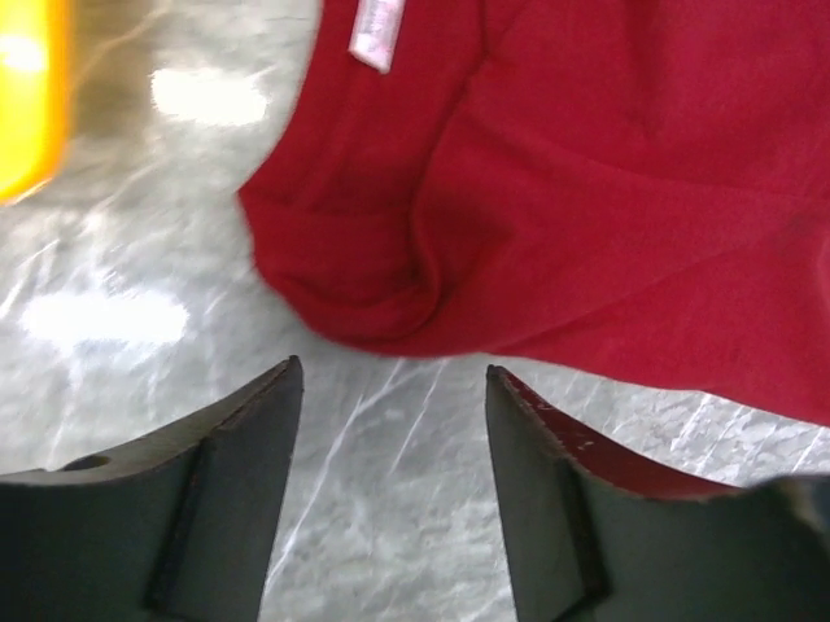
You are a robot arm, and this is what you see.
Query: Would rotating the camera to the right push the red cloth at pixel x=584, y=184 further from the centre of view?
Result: no
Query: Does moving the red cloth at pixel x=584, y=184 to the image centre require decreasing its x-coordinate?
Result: yes
